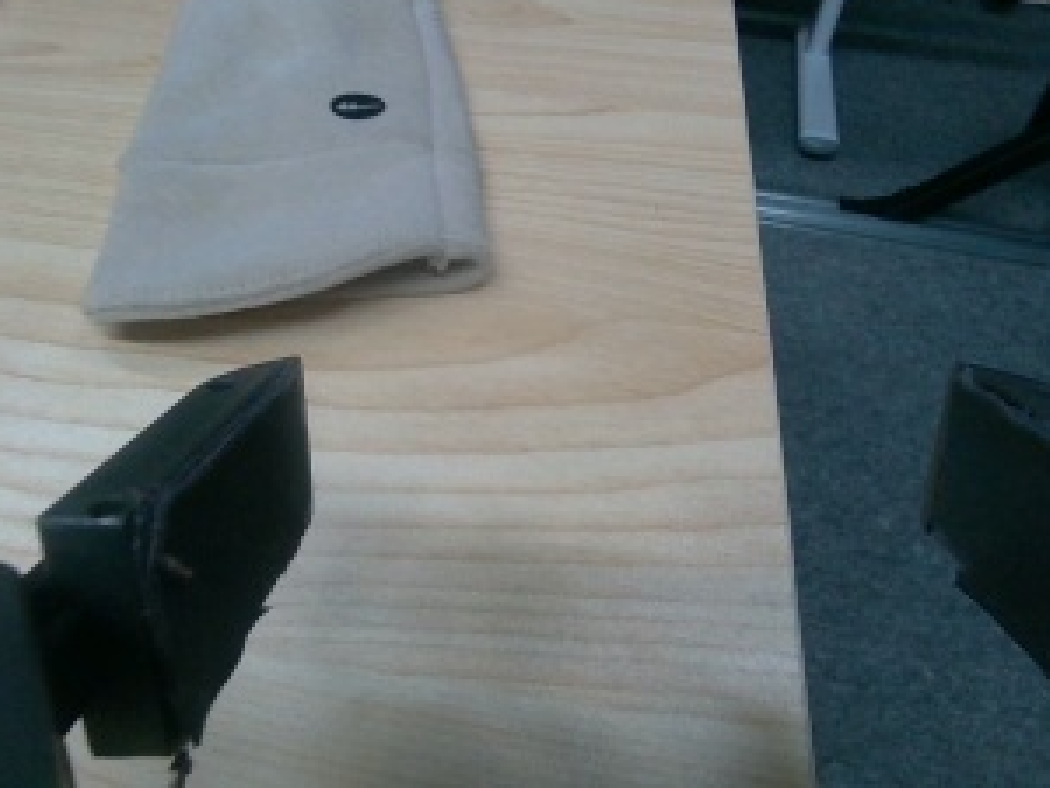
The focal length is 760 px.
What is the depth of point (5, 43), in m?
0.25
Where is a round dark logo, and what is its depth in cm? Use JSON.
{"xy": [358, 106], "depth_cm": 20.7}
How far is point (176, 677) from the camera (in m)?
0.07
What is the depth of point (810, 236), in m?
1.23
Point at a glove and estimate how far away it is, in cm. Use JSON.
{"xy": [302, 176], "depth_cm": 18.6}
